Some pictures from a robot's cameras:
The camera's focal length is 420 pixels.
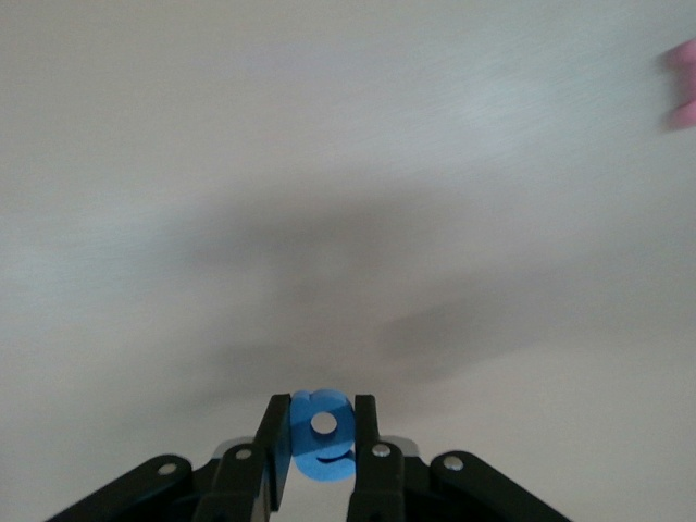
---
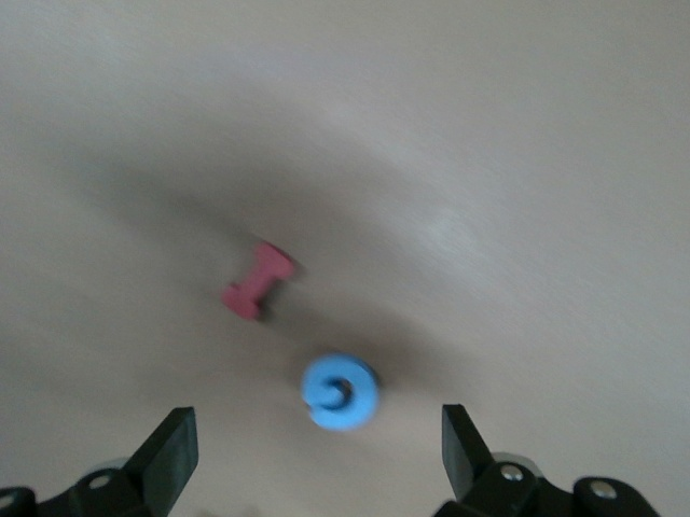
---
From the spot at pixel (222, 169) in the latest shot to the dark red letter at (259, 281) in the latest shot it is 0.05 meters.
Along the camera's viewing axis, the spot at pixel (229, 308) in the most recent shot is 0.18 meters out.
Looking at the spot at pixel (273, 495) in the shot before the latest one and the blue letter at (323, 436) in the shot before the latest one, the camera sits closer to the spot at pixel (273, 495) in the shot before the latest one.
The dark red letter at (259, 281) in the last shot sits 0.18 meters from the camera.
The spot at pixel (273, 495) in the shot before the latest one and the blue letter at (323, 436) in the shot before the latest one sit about 0.03 meters from each other.
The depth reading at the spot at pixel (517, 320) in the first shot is 0.20 meters.
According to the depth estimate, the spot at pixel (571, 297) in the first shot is 0.19 meters from the camera.
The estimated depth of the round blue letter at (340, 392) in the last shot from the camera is 0.19 meters.
